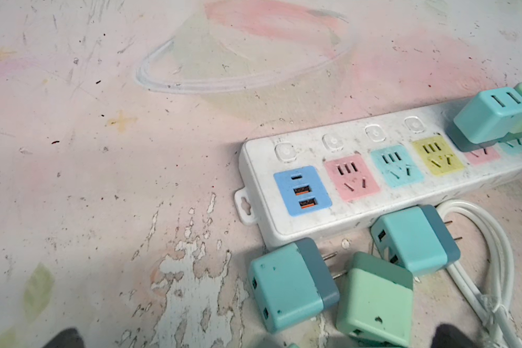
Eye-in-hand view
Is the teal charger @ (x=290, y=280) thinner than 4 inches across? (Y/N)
Y
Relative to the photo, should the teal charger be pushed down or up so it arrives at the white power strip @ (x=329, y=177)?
up
